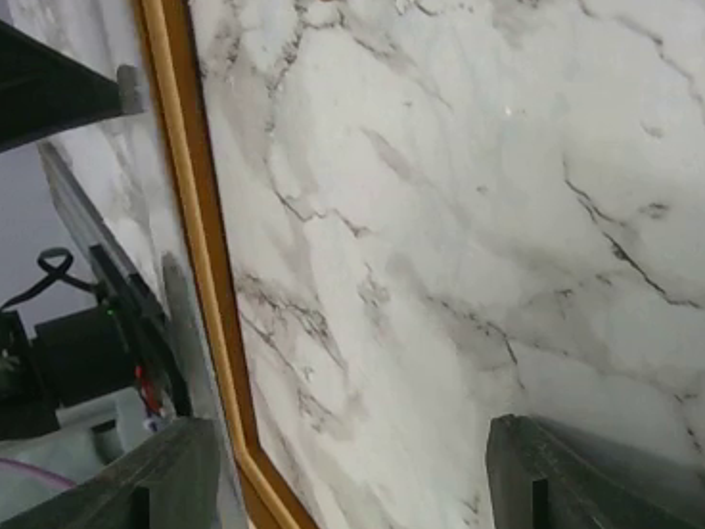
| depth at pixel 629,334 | 11.4 cm |
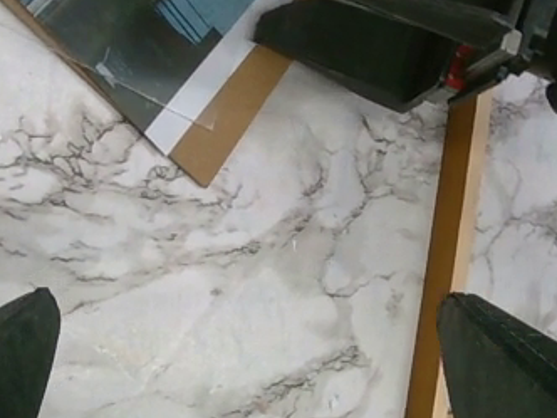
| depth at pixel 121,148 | 27.4 cm |
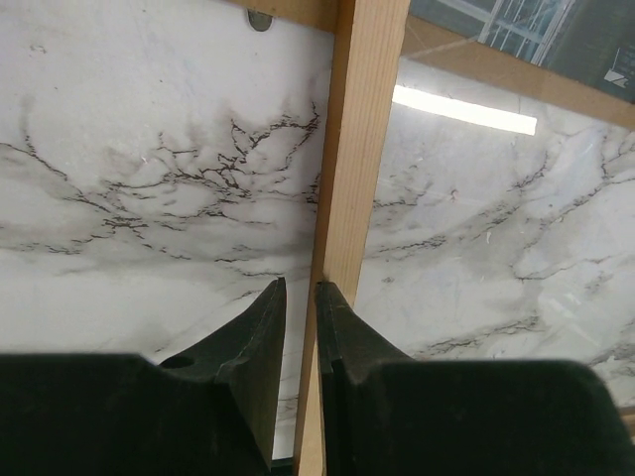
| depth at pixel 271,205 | 15.4 cm |
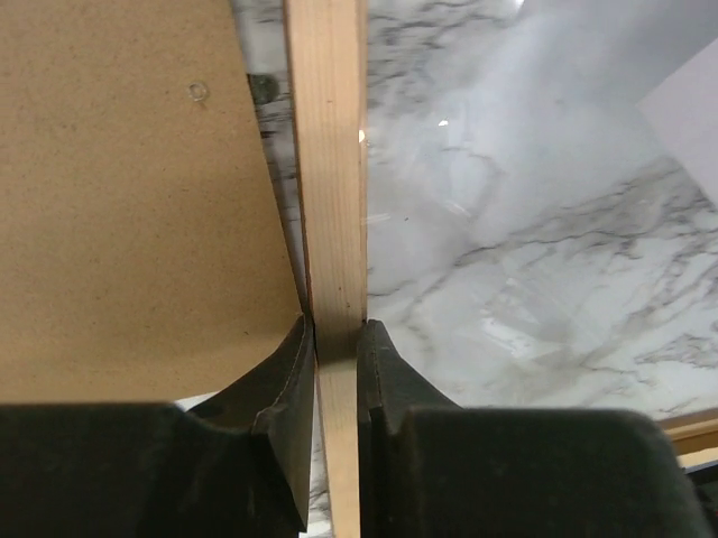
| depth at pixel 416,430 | 3.7 cm |
